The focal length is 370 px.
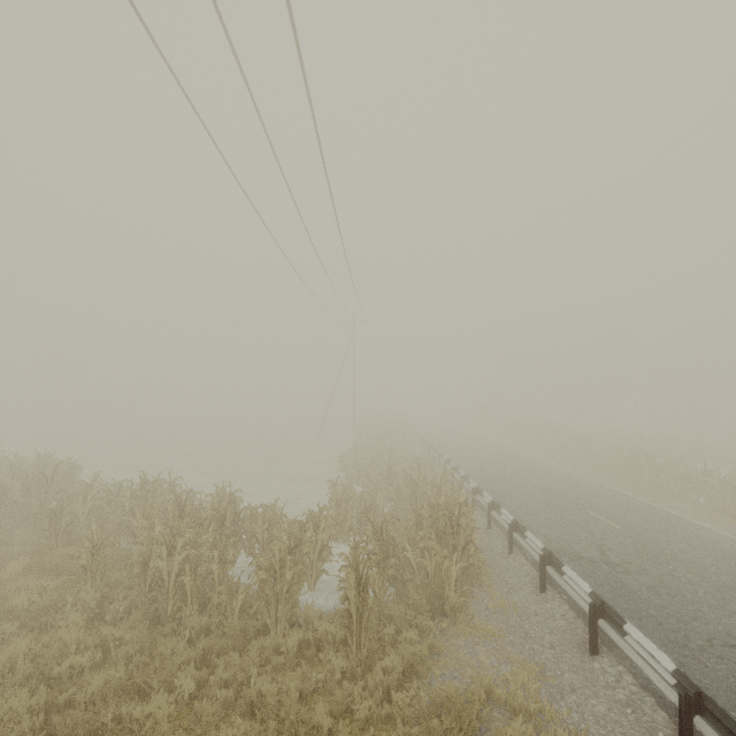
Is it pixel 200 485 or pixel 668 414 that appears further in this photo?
pixel 668 414

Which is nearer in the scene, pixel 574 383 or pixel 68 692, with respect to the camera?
pixel 68 692

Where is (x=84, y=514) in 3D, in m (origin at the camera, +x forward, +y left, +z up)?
(10.91, 8.41, -4.35)

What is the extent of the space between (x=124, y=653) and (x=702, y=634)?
33.9 feet

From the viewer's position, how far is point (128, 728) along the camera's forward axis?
199 inches

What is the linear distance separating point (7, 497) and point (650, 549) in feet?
62.0

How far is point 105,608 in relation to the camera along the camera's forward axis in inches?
290

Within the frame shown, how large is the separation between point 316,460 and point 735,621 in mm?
23957

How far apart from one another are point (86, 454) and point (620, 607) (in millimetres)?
32394

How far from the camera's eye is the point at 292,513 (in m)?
16.0

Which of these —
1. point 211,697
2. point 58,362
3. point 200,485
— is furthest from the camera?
point 58,362

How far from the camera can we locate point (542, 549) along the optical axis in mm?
9070

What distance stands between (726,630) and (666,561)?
308 cm

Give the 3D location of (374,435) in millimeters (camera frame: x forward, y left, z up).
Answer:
(30500, -524, -5576)

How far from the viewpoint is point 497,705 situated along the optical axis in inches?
215

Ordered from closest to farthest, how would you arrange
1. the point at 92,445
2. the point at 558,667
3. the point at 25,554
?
the point at 558,667 → the point at 25,554 → the point at 92,445

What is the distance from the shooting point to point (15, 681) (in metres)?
5.39

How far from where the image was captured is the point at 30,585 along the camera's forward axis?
7652mm

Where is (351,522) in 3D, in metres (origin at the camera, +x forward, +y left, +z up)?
(12.18, 0.55, -5.12)

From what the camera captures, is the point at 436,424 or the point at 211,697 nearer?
the point at 211,697
